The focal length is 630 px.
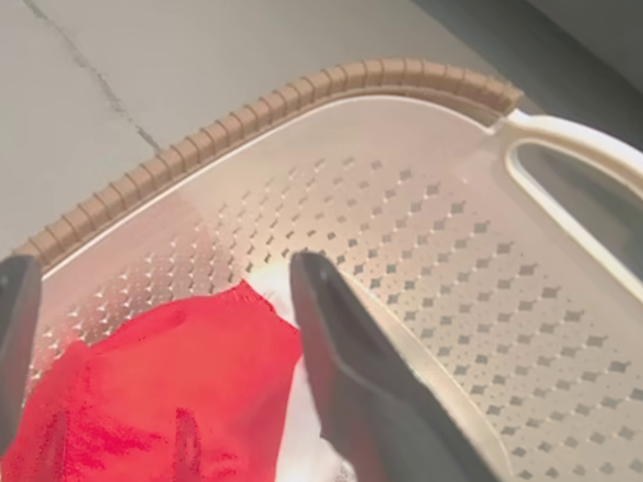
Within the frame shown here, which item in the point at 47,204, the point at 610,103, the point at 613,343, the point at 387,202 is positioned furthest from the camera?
the point at 610,103

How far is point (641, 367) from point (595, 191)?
9.53 inches

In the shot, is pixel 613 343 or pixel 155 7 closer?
pixel 613 343

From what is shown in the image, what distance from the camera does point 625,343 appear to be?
26.8cm

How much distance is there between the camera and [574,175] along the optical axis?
1.562 feet

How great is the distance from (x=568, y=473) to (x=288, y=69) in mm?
307

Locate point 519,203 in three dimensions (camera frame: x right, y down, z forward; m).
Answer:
(0.076, -0.015, 0.270)

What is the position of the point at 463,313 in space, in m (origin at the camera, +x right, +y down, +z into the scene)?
(0.066, 0.035, 0.322)

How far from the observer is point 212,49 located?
0.45m

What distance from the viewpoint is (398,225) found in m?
0.31

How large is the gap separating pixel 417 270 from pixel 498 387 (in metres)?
0.07

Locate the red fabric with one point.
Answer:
(139, 469)

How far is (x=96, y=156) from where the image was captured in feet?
1.28

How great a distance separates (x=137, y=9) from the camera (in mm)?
446

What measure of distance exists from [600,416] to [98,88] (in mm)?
343

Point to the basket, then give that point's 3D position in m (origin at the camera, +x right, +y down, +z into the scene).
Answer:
[584, 430], at (0.108, 0.080, 0.290)

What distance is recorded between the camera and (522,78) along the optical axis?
50.8 centimetres

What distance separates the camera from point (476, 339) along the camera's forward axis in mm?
325

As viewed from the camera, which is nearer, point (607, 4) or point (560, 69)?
point (607, 4)
